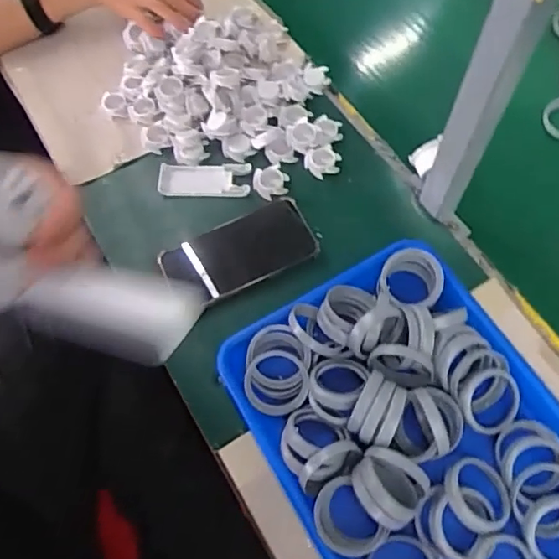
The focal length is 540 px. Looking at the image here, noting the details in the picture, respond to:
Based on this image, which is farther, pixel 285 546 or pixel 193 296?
pixel 285 546

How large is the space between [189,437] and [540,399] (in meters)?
0.356

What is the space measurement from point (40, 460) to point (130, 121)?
1.376 ft

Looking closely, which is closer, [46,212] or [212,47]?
[46,212]

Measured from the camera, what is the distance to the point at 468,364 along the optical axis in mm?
500

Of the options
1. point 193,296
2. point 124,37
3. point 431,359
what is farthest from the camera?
point 124,37

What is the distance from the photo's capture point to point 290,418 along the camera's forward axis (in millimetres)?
501

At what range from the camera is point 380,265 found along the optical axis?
0.560m

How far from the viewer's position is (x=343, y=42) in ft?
6.894

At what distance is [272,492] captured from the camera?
522 millimetres

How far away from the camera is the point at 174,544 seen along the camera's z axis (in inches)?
23.76

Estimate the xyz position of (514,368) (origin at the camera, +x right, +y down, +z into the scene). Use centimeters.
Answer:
(21.6, 8.2, 50.3)

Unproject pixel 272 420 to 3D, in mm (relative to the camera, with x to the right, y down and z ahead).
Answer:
(-6, 132, 511)

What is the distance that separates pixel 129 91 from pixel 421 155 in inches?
15.04

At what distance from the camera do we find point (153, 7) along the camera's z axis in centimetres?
71.6

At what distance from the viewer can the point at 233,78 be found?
65.8cm

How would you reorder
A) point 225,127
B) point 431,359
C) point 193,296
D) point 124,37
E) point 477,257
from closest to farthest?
point 193,296
point 431,359
point 477,257
point 225,127
point 124,37

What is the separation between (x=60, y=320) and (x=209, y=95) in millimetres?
410

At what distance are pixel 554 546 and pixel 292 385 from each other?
26.2 centimetres

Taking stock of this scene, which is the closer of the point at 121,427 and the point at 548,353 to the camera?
the point at 548,353

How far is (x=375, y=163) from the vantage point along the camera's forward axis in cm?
64.4

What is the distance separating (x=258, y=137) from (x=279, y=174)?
0.176 feet

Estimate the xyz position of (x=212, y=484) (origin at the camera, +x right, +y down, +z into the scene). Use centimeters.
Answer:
(-7.3, 22.5, 59.6)
